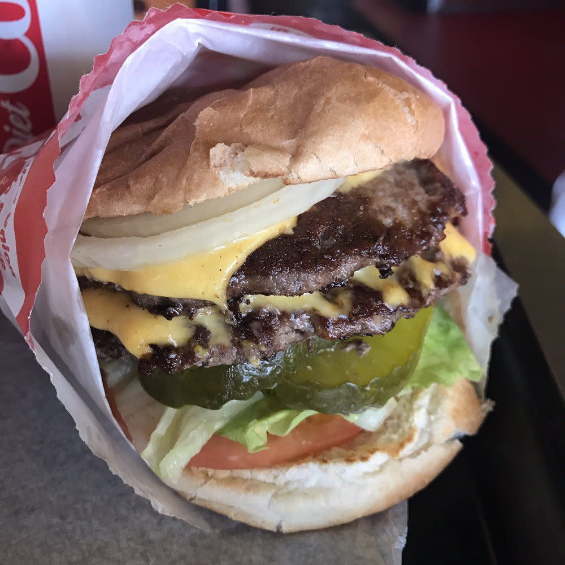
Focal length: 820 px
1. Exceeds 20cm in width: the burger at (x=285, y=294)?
nope
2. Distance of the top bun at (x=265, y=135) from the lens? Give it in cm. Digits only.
17.4
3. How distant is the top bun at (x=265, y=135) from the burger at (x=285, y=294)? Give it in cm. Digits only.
3.5
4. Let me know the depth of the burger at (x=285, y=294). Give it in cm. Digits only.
18.1
